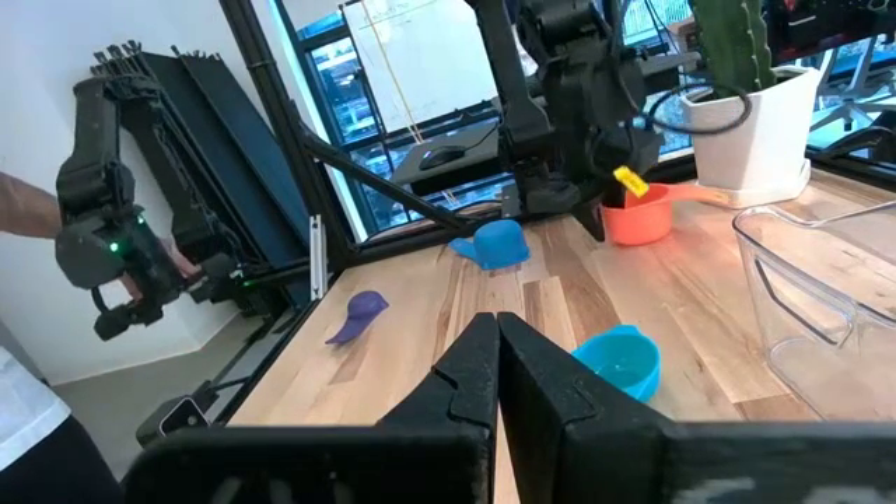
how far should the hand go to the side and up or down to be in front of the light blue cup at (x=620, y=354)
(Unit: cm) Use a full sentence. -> Lining the jaws up with the light blue cup at (x=620, y=354) requires a translation of 11.4 centimeters to the right and 13.7 centimeters down.
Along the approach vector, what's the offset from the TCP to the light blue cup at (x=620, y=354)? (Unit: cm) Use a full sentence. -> Only counting the approach direction, the light blue cup at (x=620, y=354) is forward of the fingertip plane by 20.1 centimeters.
